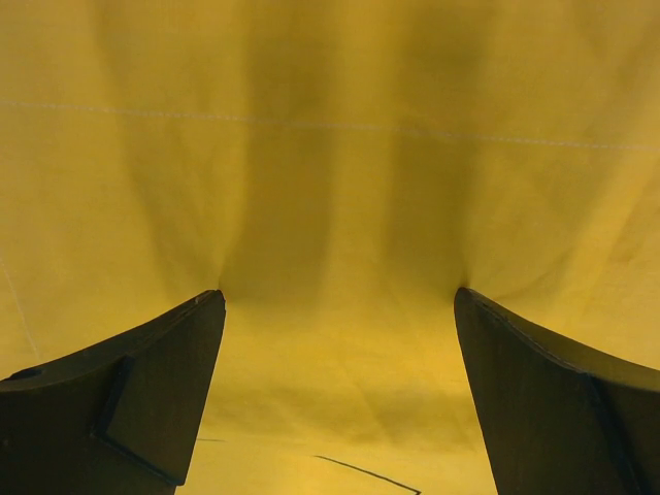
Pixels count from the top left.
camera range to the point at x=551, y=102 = 0.11m
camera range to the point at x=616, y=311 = 0.14m
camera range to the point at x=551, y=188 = 0.12m
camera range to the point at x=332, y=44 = 0.10m
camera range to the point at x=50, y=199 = 0.13m
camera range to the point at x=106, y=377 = 0.08m
